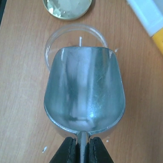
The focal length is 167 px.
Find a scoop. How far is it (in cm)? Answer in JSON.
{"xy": [84, 87], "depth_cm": 12.9}
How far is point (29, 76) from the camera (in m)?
0.271
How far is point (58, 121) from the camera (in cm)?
10.9
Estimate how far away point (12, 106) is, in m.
0.263
